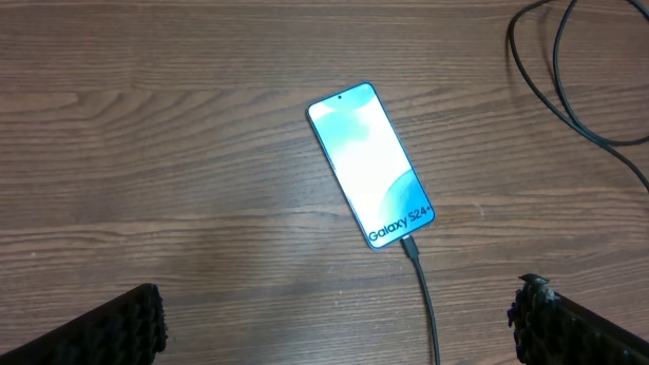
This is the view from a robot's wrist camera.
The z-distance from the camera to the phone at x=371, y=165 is 13.4 inches.
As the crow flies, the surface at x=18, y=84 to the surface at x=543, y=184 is 21.1 inches.
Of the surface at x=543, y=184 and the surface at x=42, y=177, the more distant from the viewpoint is the surface at x=543, y=184.
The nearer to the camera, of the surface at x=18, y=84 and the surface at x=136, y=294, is the surface at x=136, y=294.
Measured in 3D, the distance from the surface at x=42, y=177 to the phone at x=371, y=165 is 12.0 inches.
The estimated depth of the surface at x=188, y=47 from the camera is 13.5 inches.
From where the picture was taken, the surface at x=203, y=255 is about 12.6 inches away.
